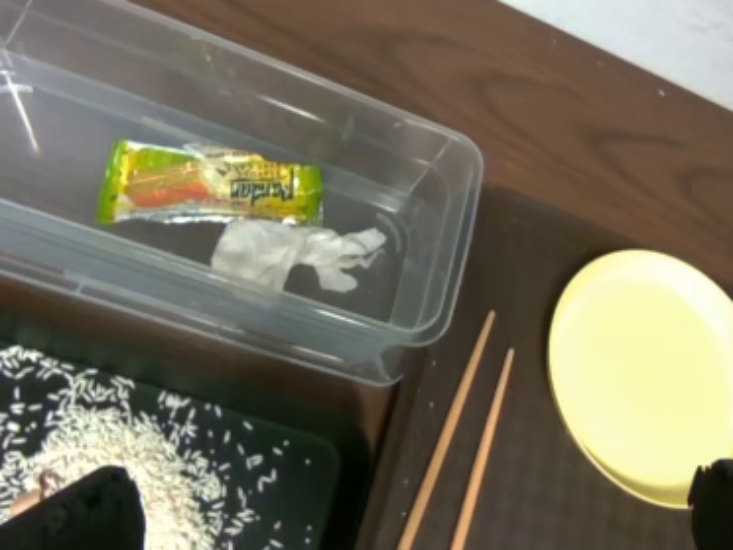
What is the maximum extent of the snack wrapper?
A: 13.1 cm B: 20.1 cm
A
Camera-to-snack wrapper range?
A: 74.5 cm B: 22.6 cm C: 135.4 cm D: 41.0 cm
D
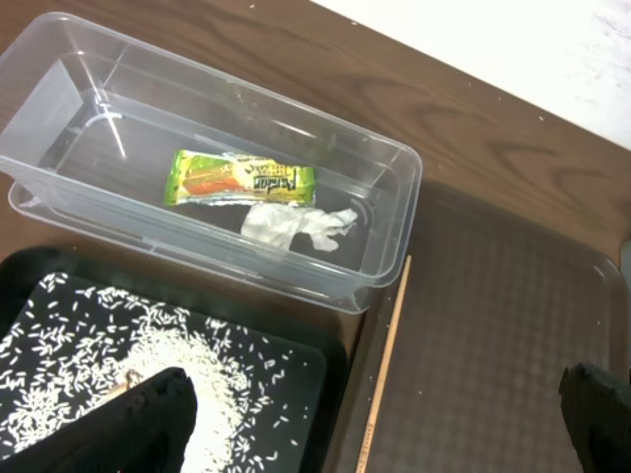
Camera-to-black tray at (37,262) range?
A: 6.4 cm B: 34.6 cm C: 11.3 cm D: 19.8 cm
B
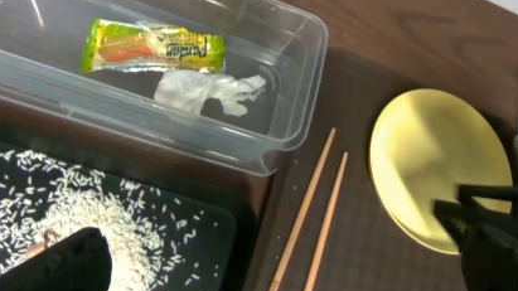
Camera-to-snack wrapper range?
A: 26.4 cm B: 17.1 cm C: 41.0 cm D: 11.0 cm
C
